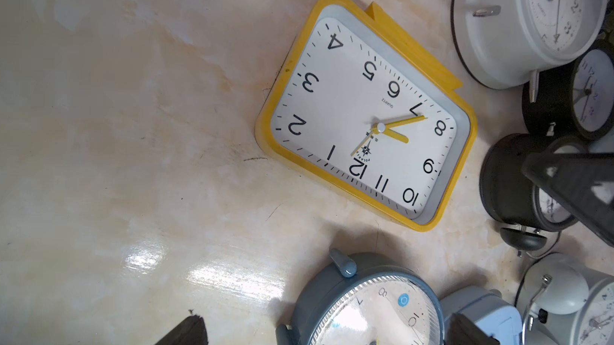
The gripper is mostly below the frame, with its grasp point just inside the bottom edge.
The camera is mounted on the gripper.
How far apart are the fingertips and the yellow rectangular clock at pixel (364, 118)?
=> 14.4 cm
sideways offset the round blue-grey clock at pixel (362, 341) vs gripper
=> right 3.0 cm
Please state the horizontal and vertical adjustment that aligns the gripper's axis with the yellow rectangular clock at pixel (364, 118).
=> right 3.3 cm; up 4.7 cm
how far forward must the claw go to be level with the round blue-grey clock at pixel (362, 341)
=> 5.7 cm
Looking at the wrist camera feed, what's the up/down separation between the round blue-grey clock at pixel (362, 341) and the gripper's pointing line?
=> down 9.2 cm
